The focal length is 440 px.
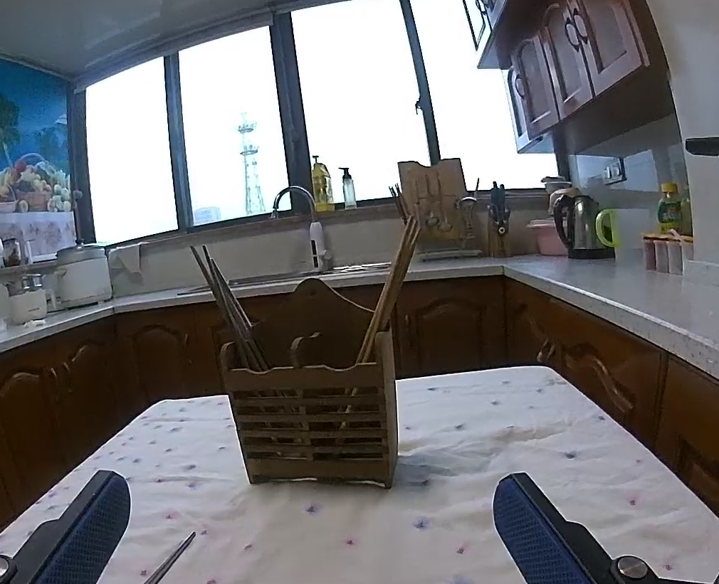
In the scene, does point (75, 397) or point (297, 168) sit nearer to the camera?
point (75, 397)

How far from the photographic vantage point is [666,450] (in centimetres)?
42.2

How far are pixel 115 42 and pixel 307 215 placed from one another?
1596mm

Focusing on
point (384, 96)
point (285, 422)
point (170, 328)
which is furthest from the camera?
point (384, 96)

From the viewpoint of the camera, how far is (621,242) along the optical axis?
3.545 feet

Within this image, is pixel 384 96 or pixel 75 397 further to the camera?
pixel 384 96

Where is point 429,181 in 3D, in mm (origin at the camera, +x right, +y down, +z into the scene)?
(295, -460, 1772)

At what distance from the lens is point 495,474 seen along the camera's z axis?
1.183ft

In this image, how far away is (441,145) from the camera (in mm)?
2049

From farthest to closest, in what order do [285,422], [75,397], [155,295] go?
[155,295] > [75,397] > [285,422]

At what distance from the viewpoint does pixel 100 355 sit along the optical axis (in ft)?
4.606

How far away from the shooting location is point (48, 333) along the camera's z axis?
1.140m

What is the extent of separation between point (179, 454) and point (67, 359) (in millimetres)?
1091

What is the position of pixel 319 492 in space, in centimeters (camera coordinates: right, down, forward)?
(-3.4, 17.9, 36.3)

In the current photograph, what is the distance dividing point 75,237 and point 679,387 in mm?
2701

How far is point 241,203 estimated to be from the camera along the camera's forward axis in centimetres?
216.8

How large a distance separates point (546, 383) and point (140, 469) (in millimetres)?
536

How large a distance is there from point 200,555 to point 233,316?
0.743 feet

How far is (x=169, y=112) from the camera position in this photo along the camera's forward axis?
212.9 centimetres

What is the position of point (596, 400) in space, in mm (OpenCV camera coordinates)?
(412, 171, 657)

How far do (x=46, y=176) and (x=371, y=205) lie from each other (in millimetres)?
1776

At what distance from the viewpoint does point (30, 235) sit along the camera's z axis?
5.818 ft
